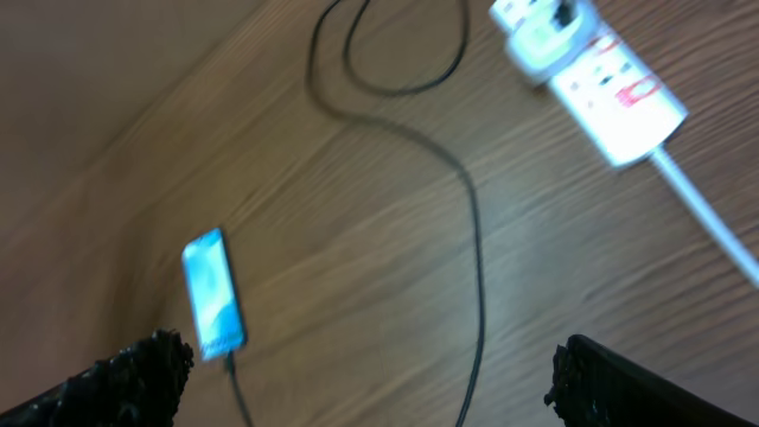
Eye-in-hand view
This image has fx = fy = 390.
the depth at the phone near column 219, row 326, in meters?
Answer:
about 0.493 meters
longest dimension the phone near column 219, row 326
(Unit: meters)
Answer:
about 0.160 meters
